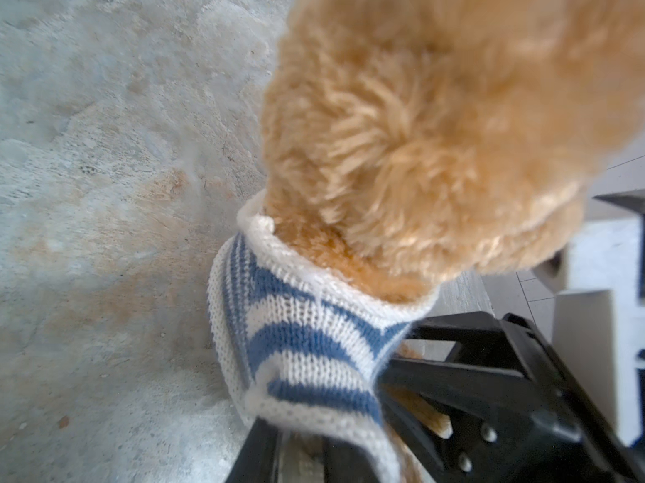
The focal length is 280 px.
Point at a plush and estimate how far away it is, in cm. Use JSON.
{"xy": [454, 103], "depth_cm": 5.6}
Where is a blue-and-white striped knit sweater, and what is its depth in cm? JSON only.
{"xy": [307, 386], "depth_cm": 6.9}
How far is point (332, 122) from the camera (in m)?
0.063
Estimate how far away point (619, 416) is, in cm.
10.5
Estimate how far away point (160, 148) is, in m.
0.173
